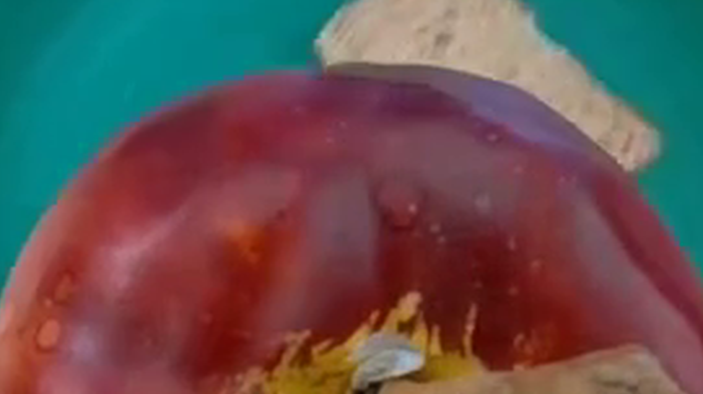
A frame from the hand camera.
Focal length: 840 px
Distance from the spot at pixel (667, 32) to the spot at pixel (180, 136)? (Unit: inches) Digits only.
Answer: 9.7
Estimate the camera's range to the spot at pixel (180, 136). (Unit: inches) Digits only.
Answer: 3.2
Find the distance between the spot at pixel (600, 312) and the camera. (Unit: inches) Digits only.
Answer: 3.1
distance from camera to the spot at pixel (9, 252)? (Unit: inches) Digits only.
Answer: 8.6
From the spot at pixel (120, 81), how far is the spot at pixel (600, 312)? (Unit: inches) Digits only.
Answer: 8.1
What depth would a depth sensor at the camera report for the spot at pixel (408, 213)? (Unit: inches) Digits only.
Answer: 3.1
